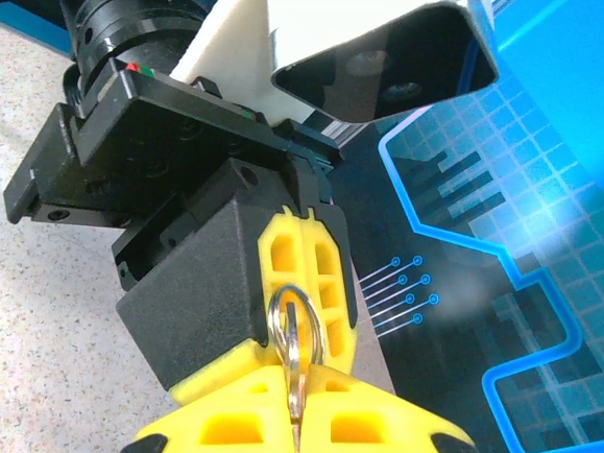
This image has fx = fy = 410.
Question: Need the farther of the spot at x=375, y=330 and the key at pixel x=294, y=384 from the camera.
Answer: the spot at x=375, y=330

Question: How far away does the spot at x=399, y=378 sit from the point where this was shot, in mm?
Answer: 686 mm

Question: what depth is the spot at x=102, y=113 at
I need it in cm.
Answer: 8.9 cm

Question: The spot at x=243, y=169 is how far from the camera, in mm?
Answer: 110 mm

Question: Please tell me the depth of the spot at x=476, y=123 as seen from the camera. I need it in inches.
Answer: 28.0 in

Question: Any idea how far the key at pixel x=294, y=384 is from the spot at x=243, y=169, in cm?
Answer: 5.7 cm

